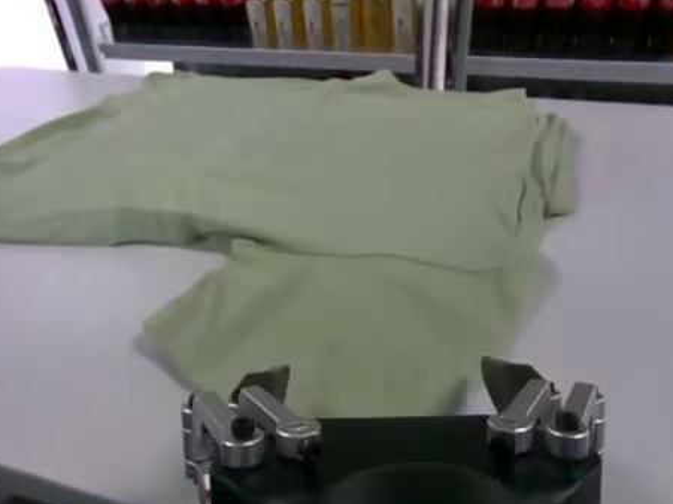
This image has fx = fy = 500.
Estimate the real-world distance between the point at (461, 52) and the point at (417, 210). Roughly 816 mm.
If you measured from the camera, would the point at (236, 255) or the point at (463, 43) be closer? The point at (236, 255), it seems.
What's farther from the viewpoint: the point at (429, 61) or the point at (24, 14)? the point at (24, 14)
What's the camera's distance to the point at (461, 52)? 1072 mm from the camera.
Could you estimate how far the point at (3, 421) is from the camera? About 253 mm from the camera.
What's the distance to the point at (417, 210) from the camera position? 394 mm from the camera.
